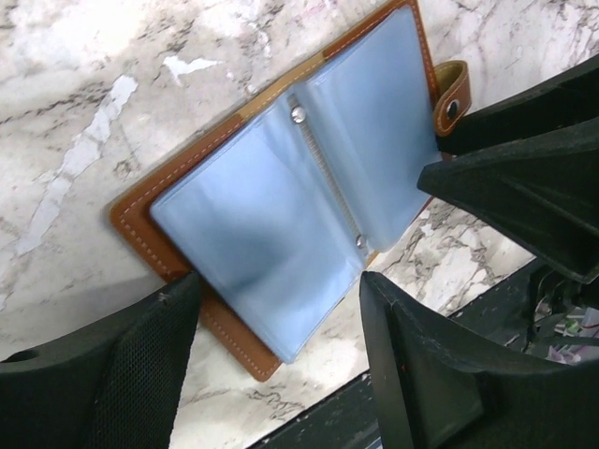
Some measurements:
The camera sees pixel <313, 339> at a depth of 0.21 metres.
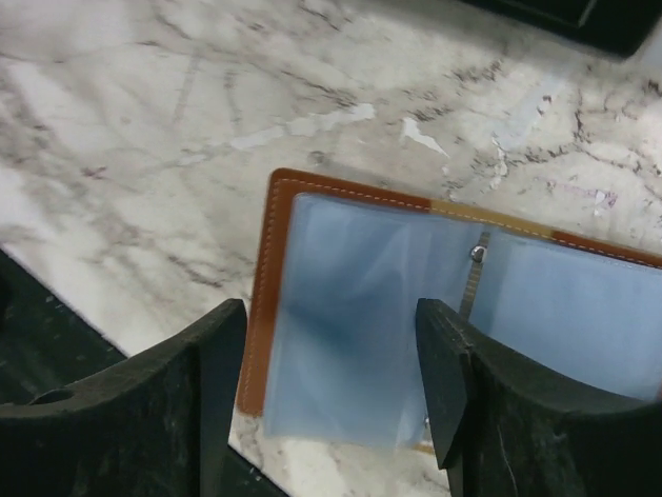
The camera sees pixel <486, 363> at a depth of 0.09 metres.
